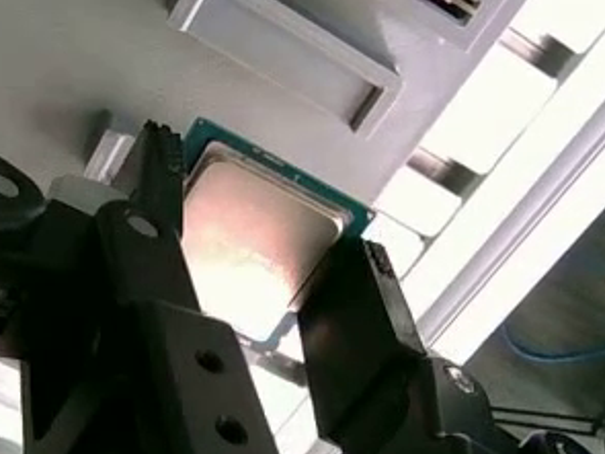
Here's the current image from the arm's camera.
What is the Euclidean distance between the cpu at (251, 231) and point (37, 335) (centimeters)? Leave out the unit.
5.4

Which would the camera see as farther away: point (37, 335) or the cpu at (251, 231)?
cpu at (251, 231)

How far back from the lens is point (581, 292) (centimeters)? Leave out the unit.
129.9

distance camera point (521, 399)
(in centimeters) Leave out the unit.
138.8

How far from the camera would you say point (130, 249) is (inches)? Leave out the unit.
4.1

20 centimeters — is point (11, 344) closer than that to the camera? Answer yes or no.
yes

